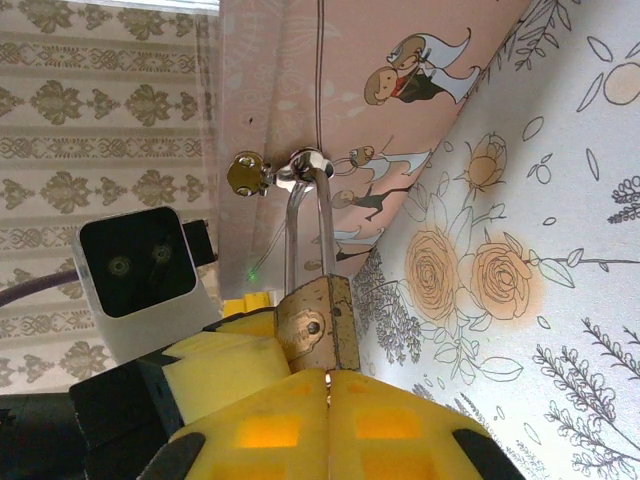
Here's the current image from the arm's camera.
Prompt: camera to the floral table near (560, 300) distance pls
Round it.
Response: Around 11 cm.

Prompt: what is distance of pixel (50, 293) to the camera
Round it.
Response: Around 63 cm.

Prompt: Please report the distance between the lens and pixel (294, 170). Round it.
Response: Around 14 cm.

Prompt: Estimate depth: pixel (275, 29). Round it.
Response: Around 10 cm.

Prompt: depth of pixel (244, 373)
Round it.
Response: Around 10 cm.

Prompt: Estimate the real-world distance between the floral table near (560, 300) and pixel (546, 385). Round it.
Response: Around 3 cm.

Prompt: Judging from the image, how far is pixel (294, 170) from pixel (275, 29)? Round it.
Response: Around 5 cm.

